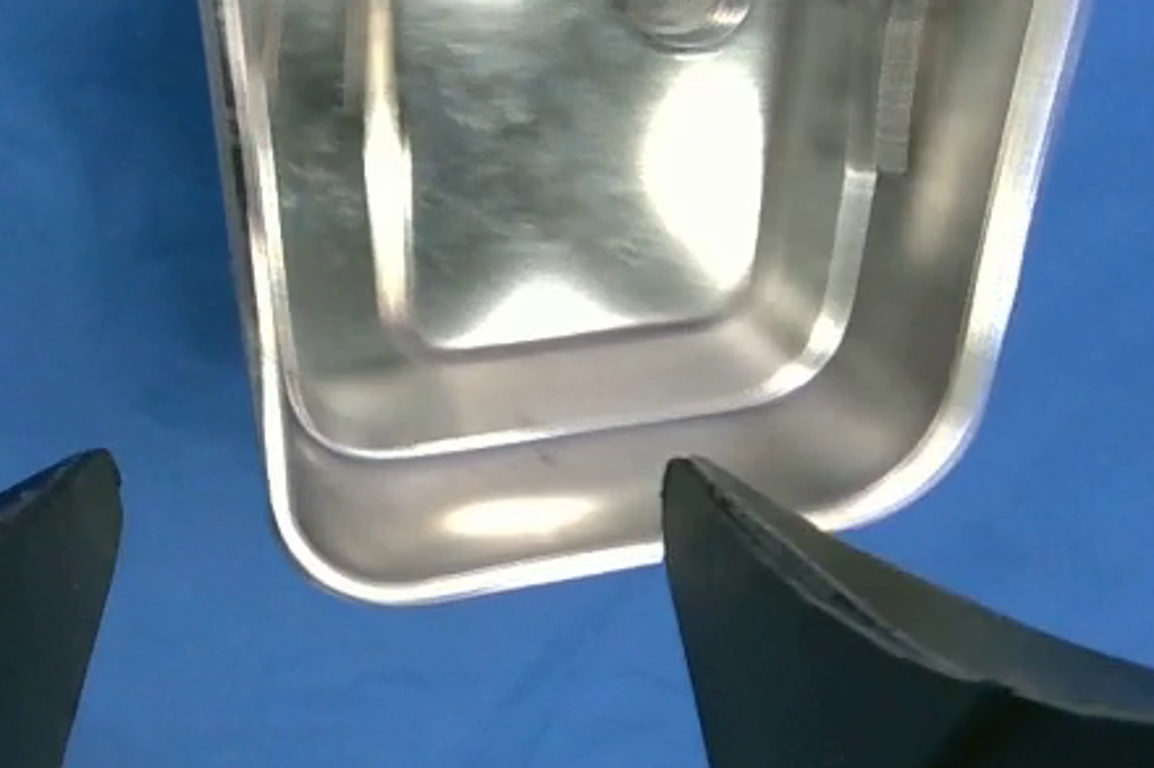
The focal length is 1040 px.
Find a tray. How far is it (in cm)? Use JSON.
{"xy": [384, 517], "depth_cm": 24.1}
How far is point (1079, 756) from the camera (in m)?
0.054
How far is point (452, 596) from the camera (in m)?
0.230
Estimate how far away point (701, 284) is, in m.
0.257
